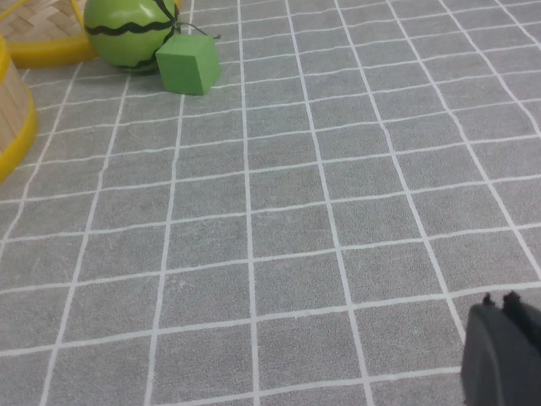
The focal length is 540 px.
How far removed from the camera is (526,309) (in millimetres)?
101

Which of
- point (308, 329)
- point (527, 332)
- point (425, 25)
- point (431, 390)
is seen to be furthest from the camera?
point (425, 25)

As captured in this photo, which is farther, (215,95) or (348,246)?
(215,95)

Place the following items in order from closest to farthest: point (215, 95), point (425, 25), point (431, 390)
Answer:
1. point (431, 390)
2. point (215, 95)
3. point (425, 25)

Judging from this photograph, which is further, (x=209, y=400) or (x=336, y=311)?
(x=336, y=311)

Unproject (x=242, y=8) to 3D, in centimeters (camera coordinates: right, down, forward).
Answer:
(-2.8, -19.1, 53.7)

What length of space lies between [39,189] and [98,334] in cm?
13.6

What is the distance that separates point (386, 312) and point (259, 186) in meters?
0.120

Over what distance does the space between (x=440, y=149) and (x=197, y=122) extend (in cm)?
17.3

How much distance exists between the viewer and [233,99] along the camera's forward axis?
41.7 cm

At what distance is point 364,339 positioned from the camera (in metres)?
0.248

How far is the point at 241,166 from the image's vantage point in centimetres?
35.4

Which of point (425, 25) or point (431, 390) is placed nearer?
point (431, 390)

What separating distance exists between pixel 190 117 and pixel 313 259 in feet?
0.558

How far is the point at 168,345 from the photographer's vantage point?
260mm

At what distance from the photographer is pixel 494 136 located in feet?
1.131

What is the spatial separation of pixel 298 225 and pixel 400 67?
186 millimetres

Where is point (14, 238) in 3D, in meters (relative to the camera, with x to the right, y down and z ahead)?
(-0.153, 0.022, 0.328)

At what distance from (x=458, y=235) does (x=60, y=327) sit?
0.213 meters

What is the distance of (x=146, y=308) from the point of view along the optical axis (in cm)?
27.7

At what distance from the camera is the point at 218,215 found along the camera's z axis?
12.69 inches

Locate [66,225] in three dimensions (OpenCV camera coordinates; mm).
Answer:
(-124, 14, 332)

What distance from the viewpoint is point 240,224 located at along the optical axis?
315mm
